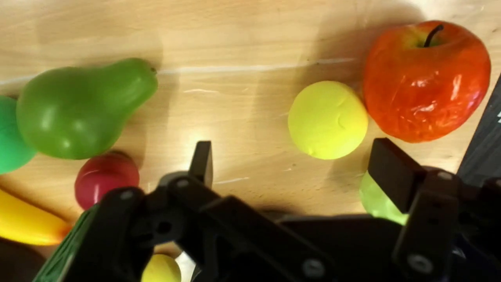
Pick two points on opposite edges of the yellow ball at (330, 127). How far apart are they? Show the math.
Actual span ~ 5.9 cm
Endpoints: (303, 88), (349, 153)
Apparent span = sqrt((349 - 303)**2 + (153 - 88)**2) = 80 px
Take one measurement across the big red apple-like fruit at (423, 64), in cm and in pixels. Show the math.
Actual span ~ 7.5 cm
Endpoints: (416, 24), (438, 138)
Apparent span = sqrt((438 - 416)**2 + (138 - 24)**2) = 116 px
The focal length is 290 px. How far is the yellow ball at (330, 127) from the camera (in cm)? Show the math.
Depth = focal length * actual span / apparent span = 290 * 5.9 / 80 = 21.4 cm
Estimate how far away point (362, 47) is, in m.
0.218
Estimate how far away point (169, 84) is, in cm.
23.4
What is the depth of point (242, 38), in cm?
21.4
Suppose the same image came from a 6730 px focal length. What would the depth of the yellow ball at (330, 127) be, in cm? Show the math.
Depth = focal length * actual span / apparent span = 6730 * 5.9 / 80 = 496.3 cm
